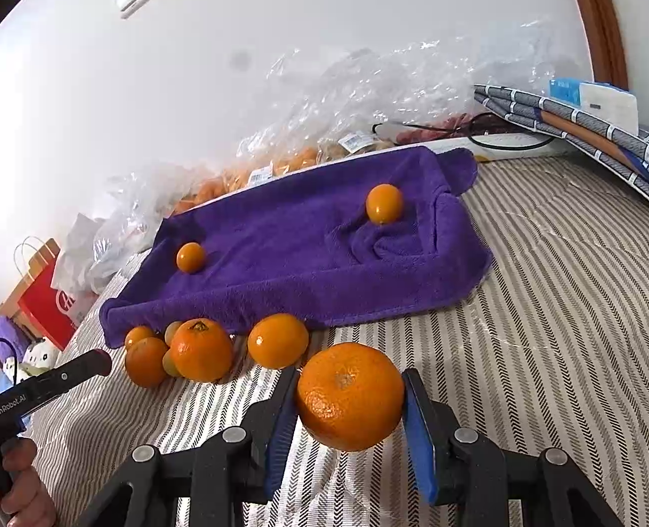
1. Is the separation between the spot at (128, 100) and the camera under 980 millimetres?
Yes.
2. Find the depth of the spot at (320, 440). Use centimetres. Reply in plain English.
Seen from the camera, the spot at (320, 440) lies at a depth of 9.4 centimetres.
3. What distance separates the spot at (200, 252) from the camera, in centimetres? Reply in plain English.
From the viewpoint of this photo, the spot at (200, 252) is 32.1 centimetres away.
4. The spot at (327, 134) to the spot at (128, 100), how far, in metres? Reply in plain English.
The segment joining the spot at (327, 134) and the spot at (128, 100) has a length of 0.452 metres.
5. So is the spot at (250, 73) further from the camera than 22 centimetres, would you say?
Yes.
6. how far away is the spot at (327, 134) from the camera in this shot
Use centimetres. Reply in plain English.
From where the picture was taken, the spot at (327, 134) is about 44.7 centimetres away.
